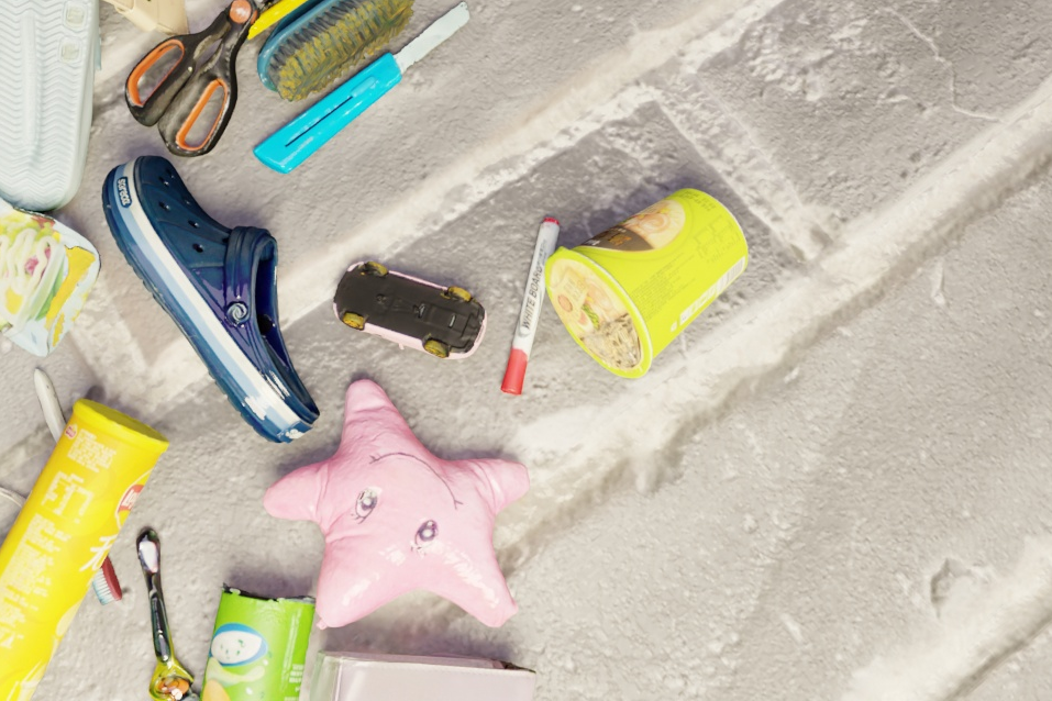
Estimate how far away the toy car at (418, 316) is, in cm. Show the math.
Edge pixels: (335, 289), (484, 333)
Actual size across the line of sight ≈ 12.1 cm
Size in the image = √((484 − 335)² + (333 − 289)²) = 155 px
Focal length ≈ 1010 px
Distance from the camera = focal length × actual size ÷ size in the image = 1010 × 12.1 ÷ 155 = 78.8 cm
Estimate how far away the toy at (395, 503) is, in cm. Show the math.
Edge pixels: (264, 494), (526, 493)
Actual size across the line of sight ≈ 18.6 cm
Size in the image = √((526 − 264)² + (494 − 493)²) = 262 px
Distance from the camera = focal length × actual size ÷ size in the image = 1010 × 18.6 ÷ 262 = 71.7 cm
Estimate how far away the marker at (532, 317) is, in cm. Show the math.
Edge pixels: (552, 217), (510, 394)
Actual size across the line of sight ≈ 14.3 cm
Size in the image = √((552 − 510)² + (394 − 217)²) = 182 px
Distance from the camera = focal length × actual size ÷ size in the image = 1010 × 14.3 ÷ 182 = 79.4 cm
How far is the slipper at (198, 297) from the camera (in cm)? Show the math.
Edge pixels: (128, 161), (318, 418)
Actual size across the line of sight ≈ 23.7 cm
Size in the image = √((318 − 128)² + (418 − 161)²) = 320 px
Distance from the camera = focal length × actual size ÷ size in the image = 1010 × 23.7 ÷ 320 = 74.8 cm
